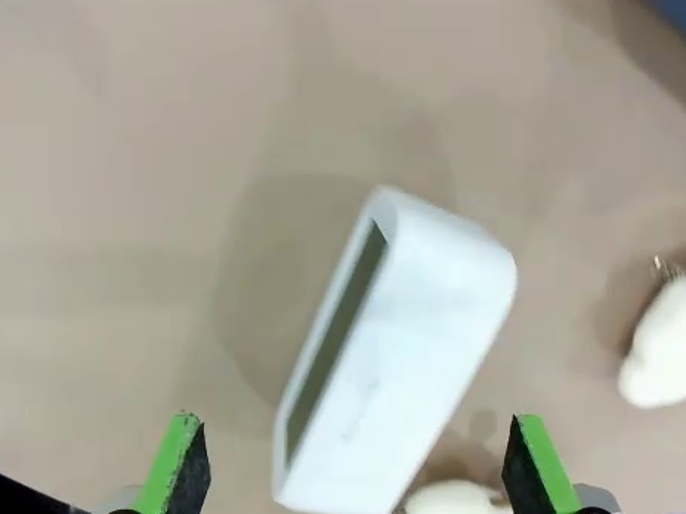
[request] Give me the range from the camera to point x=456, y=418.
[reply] 10.8 inches
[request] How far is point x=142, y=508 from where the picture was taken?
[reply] 3.7 inches
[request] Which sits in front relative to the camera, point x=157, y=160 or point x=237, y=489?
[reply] Point x=157, y=160
